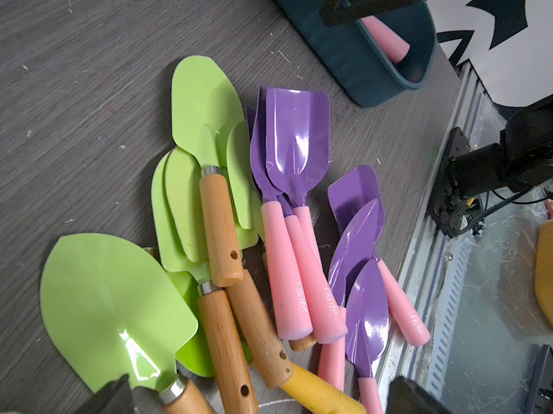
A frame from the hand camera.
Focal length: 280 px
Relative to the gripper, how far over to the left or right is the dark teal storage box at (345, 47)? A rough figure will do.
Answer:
10 cm right
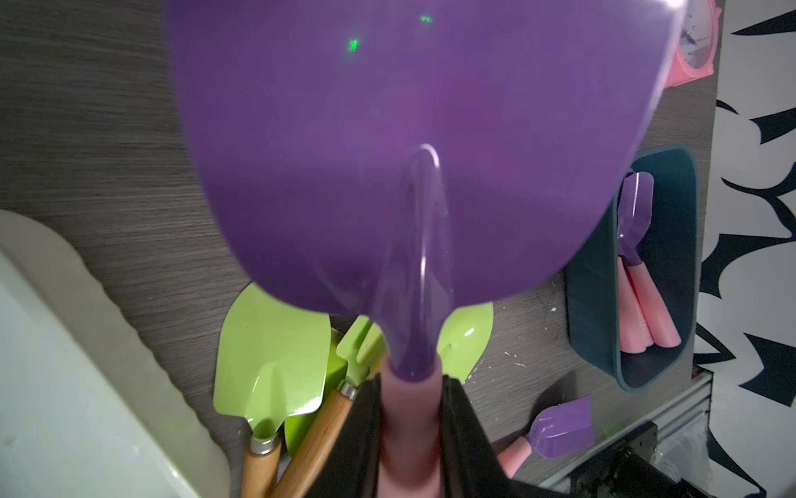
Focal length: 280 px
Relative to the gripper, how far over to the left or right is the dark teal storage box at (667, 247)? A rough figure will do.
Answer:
33 cm right
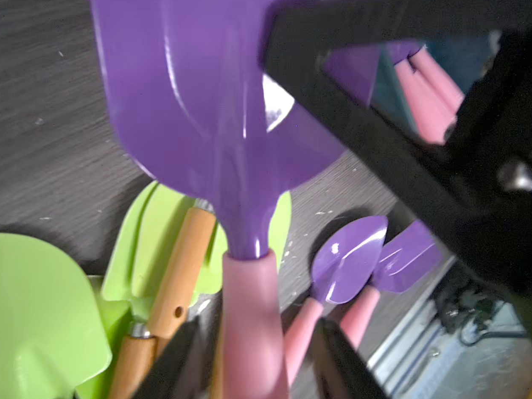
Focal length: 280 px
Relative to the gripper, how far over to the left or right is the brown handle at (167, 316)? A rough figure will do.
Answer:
5 cm left
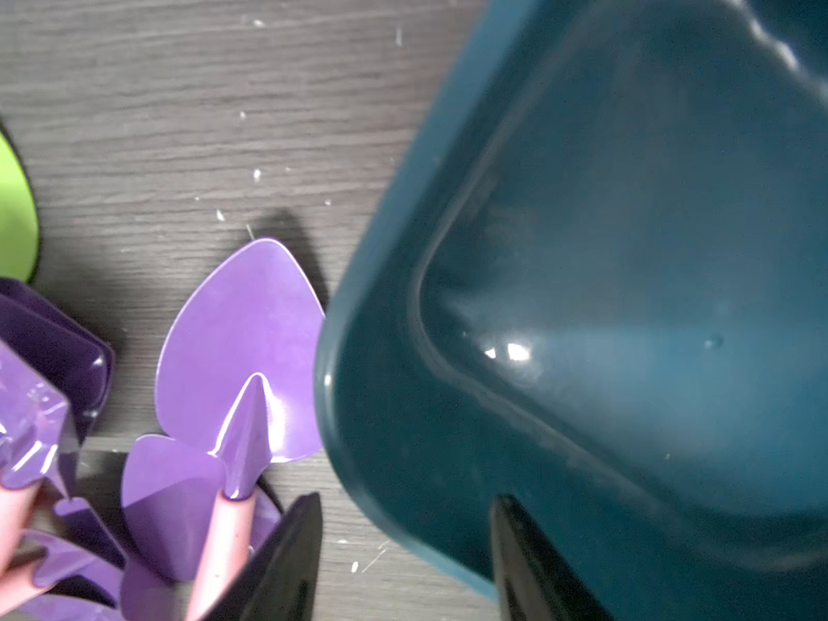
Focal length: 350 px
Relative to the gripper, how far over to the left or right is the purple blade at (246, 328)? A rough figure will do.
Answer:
7 cm left
